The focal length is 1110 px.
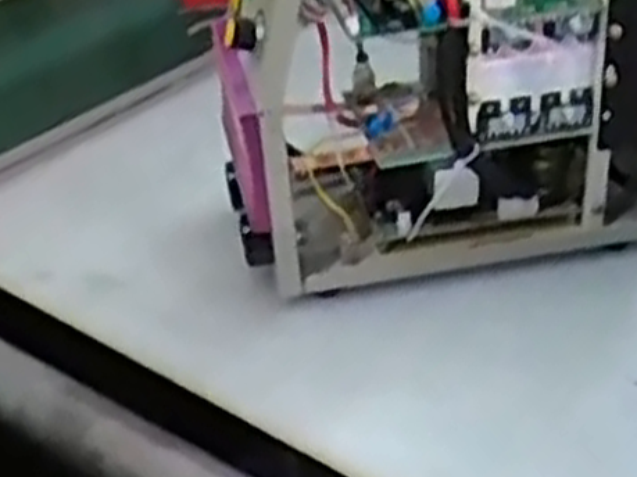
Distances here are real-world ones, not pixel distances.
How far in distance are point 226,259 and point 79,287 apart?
0.372 ft

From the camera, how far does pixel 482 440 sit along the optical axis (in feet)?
2.185

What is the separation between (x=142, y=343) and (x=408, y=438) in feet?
0.696

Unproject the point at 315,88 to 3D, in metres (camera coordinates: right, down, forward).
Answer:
(-0.002, -0.108, 0.796)

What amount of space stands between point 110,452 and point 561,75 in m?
0.378

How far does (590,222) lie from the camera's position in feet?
2.642

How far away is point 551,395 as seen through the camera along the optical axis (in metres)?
0.674

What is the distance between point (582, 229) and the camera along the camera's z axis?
79.1cm

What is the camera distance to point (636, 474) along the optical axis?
2.079 feet

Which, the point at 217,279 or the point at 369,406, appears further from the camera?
the point at 217,279

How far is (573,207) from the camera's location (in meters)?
0.810

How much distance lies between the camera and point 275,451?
2.195 ft

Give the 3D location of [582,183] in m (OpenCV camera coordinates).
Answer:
(0.192, -0.040, 0.795)

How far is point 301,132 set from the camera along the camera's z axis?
31.98 inches

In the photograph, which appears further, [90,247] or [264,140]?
[90,247]

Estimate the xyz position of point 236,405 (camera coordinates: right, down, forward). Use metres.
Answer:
(-0.054, 0.110, 0.730)

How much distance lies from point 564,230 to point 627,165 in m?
0.072

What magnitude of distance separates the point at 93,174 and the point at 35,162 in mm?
60

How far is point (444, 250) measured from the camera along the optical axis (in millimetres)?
754

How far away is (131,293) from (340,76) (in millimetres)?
217

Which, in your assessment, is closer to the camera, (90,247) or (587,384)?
(587,384)
